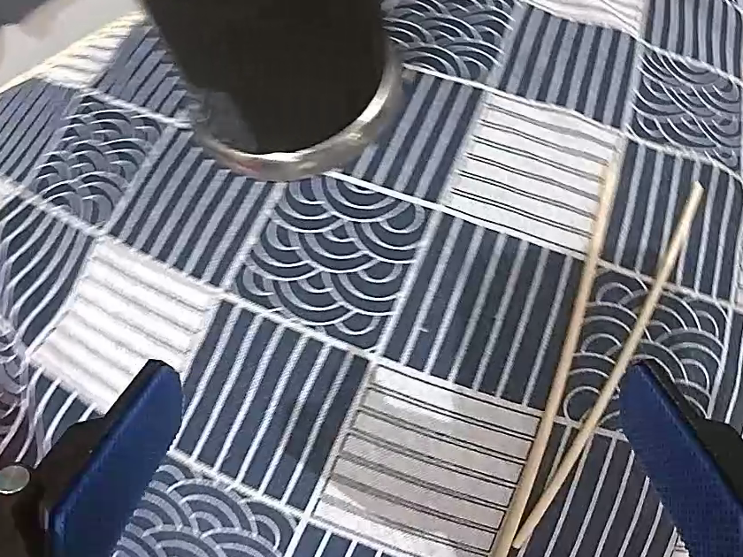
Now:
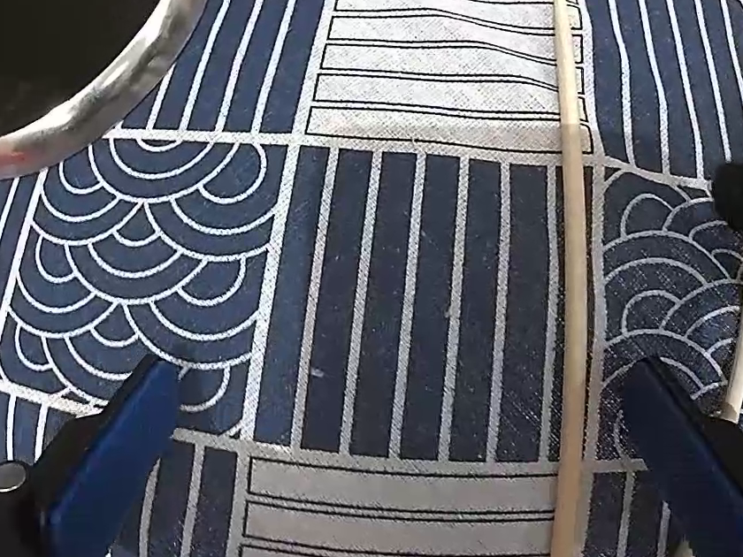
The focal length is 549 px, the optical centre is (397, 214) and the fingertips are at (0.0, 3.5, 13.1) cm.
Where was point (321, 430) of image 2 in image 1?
[418, 359]
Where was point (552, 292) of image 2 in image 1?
[551, 322]
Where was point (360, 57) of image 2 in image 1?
[484, 169]
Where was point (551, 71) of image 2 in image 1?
[592, 204]
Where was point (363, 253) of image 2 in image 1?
[462, 277]
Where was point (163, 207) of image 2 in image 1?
[356, 224]
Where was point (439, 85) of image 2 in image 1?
[523, 198]
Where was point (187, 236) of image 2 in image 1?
[368, 244]
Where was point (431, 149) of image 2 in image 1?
[510, 233]
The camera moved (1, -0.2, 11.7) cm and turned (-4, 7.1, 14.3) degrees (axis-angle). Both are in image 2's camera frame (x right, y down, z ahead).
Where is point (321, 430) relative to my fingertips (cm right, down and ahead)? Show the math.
Same point in image 1: (418, 359)
Lens distortion: small
Without the rotation = (418, 359) rotated by (4, -7.1, -14.3) degrees = (381, 318)
Parallax in y = 318 - 430 = -112 px
Pixels from centre = 318 - 214 = 104 px
Depth = (focal length × move down - pixels from centre × move ahead) / parallax = (549 × (-0.2) - 104 × 11.7) / (-112) = (-109.8 - 1216.8) / (-112) = -1326.6 / (-112) = 11.8 cm
Right of the camera ≈ -1.8 cm
Down from the camera ≈ 5.0 cm
Offset = (right, down, depth) - fingertips = (-1.8, 5.0, 11.8) - (0.0, 3.5, 13.1) = (-1.8, 1.5, -1.3) cm
Between the fingers? maybe
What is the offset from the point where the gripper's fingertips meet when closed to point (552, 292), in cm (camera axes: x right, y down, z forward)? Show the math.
Same point in image 1: (551, 322)
Lens distortion: too large to triangulate
Estimated depth ≈ 12.3 cm
Right of the camera = (x - centre x) × depth / focal length = (552 - 397) × 12.3 / 549 = 3.5 cm
Down from the camera = (y - centre y) × depth / focal length = (292 - 214) × 12.3 / 549 = 1.7 cm
Offset = (right, down, depth) - fingertips = (3.5, 1.7, 12.3) - (0.0, 3.5, 13.1) = (3.5, -1.8, -0.8) cm
Between the fingers? no
